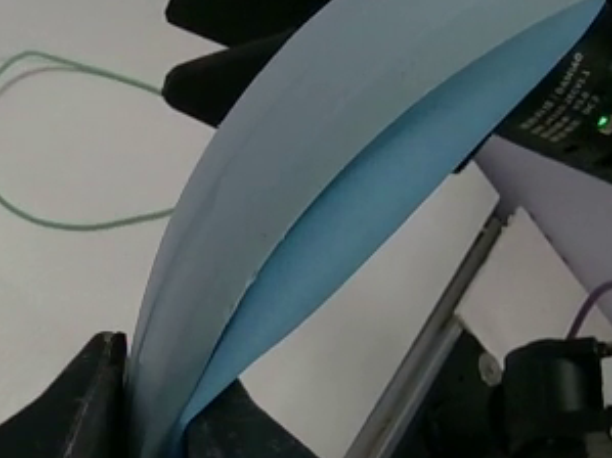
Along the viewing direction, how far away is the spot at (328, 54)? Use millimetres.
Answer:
~106 millimetres
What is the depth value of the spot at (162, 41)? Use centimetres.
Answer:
~61 centimetres
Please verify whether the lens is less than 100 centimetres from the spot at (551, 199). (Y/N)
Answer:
Y
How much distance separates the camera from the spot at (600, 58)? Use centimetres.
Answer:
~27 centimetres
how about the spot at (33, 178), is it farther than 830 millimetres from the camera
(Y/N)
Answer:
N
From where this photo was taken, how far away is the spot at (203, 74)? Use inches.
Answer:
~10 inches
